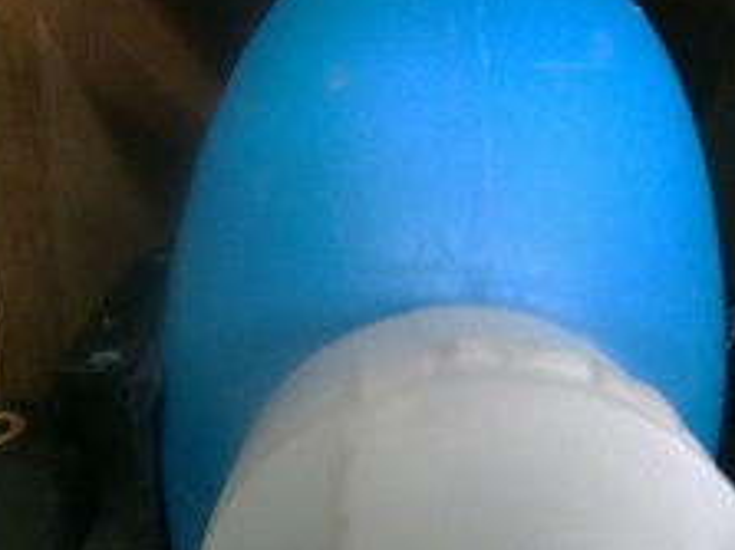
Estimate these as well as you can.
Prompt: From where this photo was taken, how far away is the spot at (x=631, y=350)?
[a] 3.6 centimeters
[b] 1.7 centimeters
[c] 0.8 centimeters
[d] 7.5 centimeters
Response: d

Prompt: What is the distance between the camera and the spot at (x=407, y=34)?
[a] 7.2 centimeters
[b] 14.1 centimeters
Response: a

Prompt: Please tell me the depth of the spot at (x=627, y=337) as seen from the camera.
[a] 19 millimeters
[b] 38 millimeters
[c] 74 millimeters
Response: c

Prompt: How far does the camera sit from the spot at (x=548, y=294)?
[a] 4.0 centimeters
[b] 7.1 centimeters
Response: b

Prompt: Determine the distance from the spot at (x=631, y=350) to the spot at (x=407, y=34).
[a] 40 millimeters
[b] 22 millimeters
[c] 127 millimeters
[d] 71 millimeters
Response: a

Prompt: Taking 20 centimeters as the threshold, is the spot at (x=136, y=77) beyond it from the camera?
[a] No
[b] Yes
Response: a

